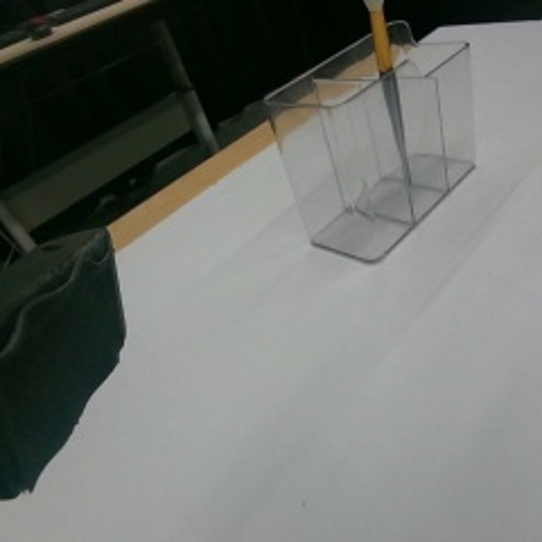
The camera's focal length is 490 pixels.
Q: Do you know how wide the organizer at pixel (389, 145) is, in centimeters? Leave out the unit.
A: 13.8
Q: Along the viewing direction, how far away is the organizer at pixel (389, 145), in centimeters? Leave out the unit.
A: 27.4
